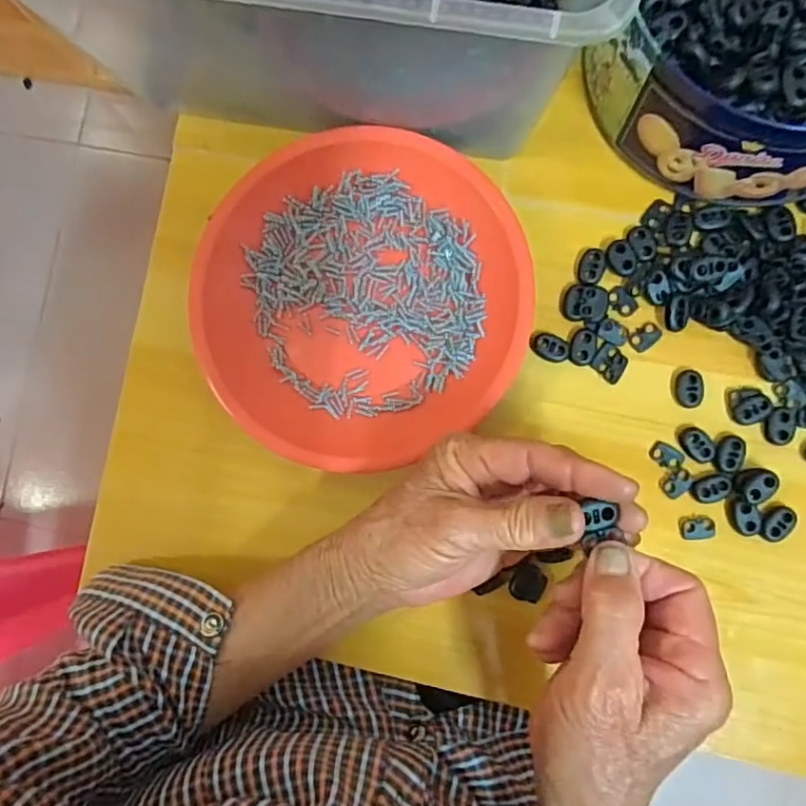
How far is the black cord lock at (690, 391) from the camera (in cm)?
33.9
